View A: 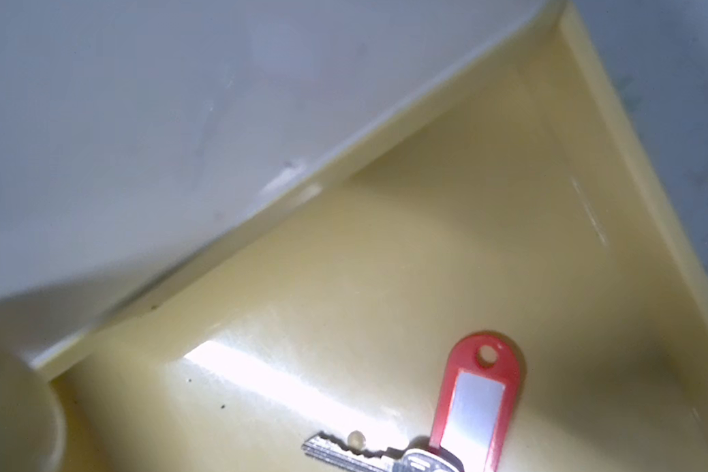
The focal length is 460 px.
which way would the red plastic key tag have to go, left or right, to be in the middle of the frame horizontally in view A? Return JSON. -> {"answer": "left"}
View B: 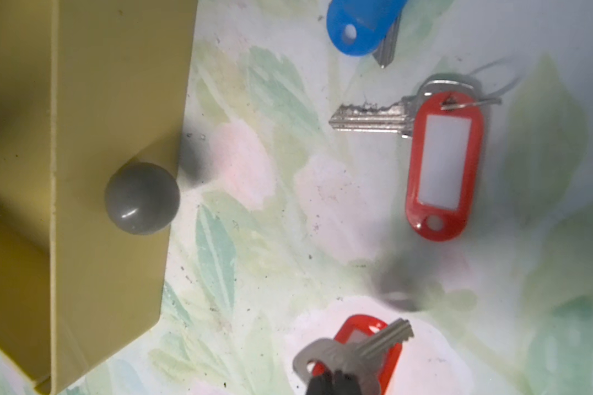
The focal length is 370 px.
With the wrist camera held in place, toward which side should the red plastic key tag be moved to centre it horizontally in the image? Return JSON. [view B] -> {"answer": "left"}
